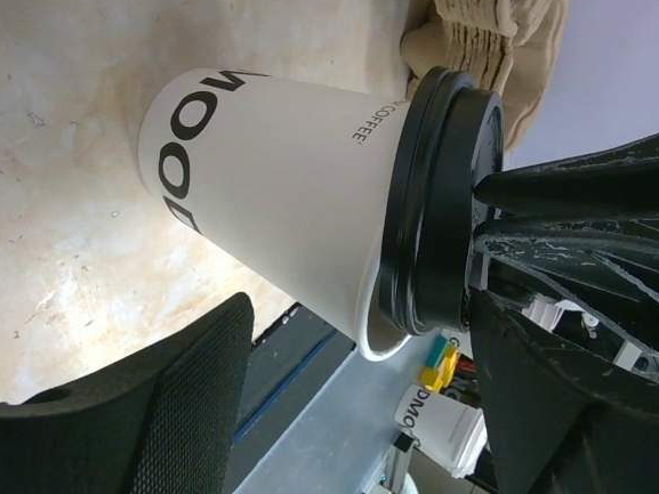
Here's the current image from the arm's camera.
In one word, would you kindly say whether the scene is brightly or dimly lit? Brightly
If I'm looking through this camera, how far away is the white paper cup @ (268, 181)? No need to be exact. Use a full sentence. The distance between the camera and the white paper cup @ (268, 181) comes out to 6 in.
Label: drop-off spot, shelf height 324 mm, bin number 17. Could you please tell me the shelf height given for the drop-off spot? The shelf height given for the drop-off spot is 324 mm.
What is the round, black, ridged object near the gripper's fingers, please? A plastic cup lid
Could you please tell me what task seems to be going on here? The gripper seems to be putting a lid on a cup or taking it off.
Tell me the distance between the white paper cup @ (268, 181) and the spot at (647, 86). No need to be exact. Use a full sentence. The white paper cup @ (268, 181) and the spot at (647, 86) sit about 25 in from each other.
